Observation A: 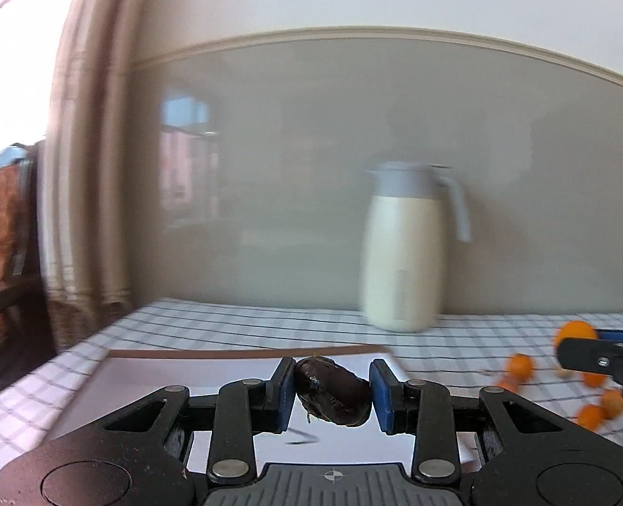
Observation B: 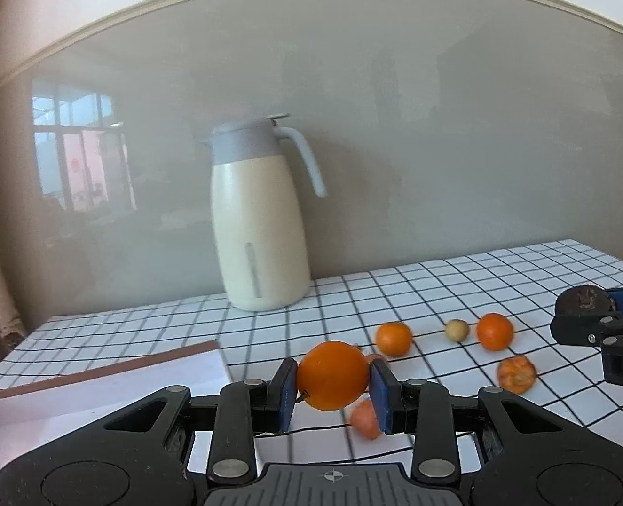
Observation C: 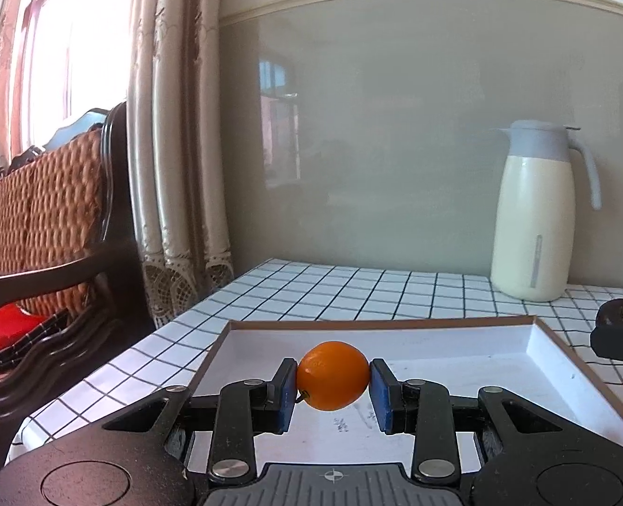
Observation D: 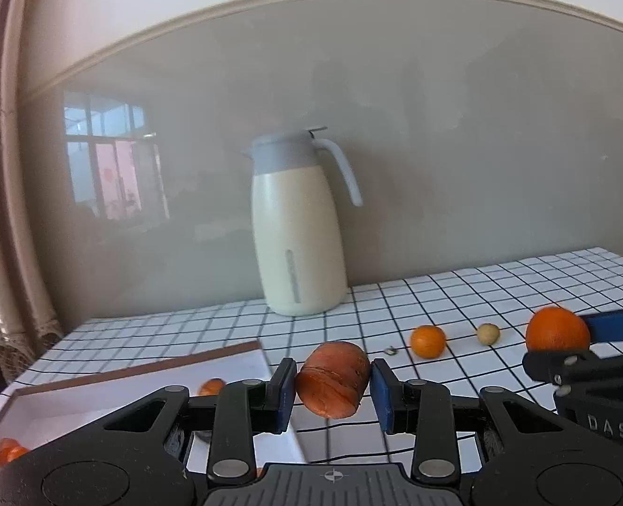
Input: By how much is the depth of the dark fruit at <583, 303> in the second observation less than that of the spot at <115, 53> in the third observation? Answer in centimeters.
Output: 76.6 cm
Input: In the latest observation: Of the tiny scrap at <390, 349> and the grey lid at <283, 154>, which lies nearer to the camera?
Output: the tiny scrap
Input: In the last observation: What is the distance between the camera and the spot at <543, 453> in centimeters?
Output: approximately 5.2 cm
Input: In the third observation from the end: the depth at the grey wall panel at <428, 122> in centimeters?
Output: approximately 56.6 cm
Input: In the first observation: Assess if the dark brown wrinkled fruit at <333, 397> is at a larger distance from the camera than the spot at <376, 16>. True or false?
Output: false
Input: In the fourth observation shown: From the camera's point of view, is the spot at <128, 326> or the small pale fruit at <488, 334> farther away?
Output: the spot at <128, 326>
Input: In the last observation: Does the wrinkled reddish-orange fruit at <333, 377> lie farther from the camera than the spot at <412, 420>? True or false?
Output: true
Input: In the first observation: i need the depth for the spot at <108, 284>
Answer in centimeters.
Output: approximately 66.9 cm
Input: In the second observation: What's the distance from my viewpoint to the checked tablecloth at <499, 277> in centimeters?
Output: approximately 50.2 cm
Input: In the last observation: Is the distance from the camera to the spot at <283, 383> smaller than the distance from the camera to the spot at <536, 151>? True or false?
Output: true
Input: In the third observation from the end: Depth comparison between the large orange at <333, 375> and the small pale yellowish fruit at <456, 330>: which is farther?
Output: the small pale yellowish fruit
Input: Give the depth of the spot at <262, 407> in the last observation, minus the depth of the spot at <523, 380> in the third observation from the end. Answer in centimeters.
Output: -14.6 cm
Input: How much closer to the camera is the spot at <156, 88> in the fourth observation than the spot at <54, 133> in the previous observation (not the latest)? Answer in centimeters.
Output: 32.6 cm
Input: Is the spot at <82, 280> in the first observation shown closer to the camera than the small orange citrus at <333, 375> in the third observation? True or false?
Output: false
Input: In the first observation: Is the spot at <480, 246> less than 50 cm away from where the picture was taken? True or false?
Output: false
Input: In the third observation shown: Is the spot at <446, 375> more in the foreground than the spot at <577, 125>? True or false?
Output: true
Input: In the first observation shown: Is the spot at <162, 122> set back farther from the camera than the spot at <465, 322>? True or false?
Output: true
